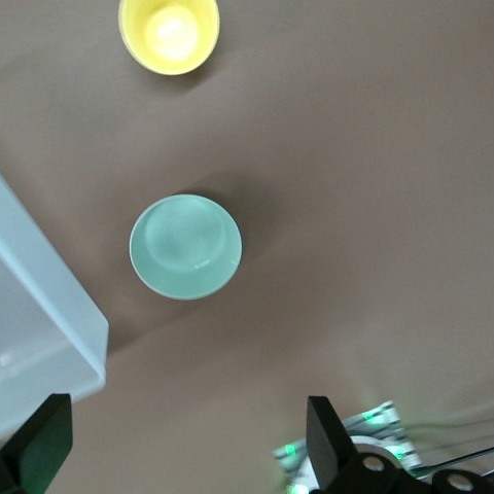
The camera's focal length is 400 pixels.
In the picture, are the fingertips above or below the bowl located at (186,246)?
Below

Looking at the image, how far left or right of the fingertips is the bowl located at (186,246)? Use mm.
Left 24 mm

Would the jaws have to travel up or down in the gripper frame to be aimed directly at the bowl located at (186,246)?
Up

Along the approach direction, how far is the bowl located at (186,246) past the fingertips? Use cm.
30.1 cm

